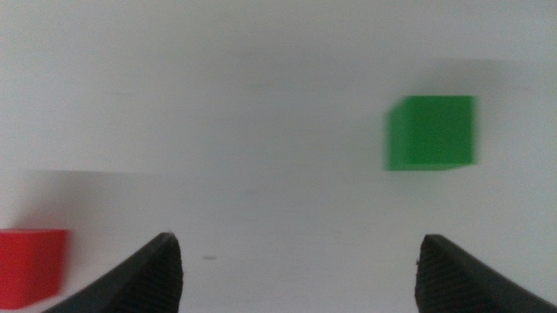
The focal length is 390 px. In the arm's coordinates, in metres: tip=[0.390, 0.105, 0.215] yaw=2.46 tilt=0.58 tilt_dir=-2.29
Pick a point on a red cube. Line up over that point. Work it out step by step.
Red cube: at (33, 248)
Going straight down, the gripper lands at: (280, 256)
Error right in the image ≈ -0.167 m
Error up in the image ≈ 0.006 m
Image right, in the arm's axes = (cos(yaw), sin(yaw)) = (cos(2.46), sin(2.46)) = (-0.777, 0.630)
Image up, in the arm's axes = (-sin(yaw), cos(yaw)) = (-0.630, -0.777)
Move = error right · image right + error up · image up = -0.167 · (-0.777, 0.630) + 0.006 · (-0.630, -0.777) = (0.126, -0.110) m
Target = tip + move = (0.390, 0.105) + (0.126, -0.110) = (0.516, -0.005) m
Length of the move = √(0.126² + (-0.110)²) = 0.167 m
Lined up already (within 0.02 m)? 0.167 ≥ 0.02, so no
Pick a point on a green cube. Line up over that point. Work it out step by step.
Green cube: at (430, 118)
Going straight down, the gripper lands at: (280, 256)
Error right in the image ≈ 0.104 m
Error up in the image ≈ 0.096 m
Image right, in the arm's axes = (cos(yaw), sin(yaw)) = (cos(2.46), sin(2.46)) = (-0.777, 0.630)
Image up, in the arm's axes = (-sin(yaw), cos(yaw)) = (-0.630, -0.777)
Move = error right · image right + error up · image up = 0.104 · (-0.777, 0.630) + 0.096 · (-0.630, -0.777) = (-0.141, -0.009) m
Target = tip + move = (0.390, 0.105) + (-0.141, -0.009) = (0.249, 0.096) m
Length of the move = √((-0.141)² + (-0.009)²) = 0.141 m
Lined up already (within 0.02 m)? 0.141 ≥ 0.02, so no
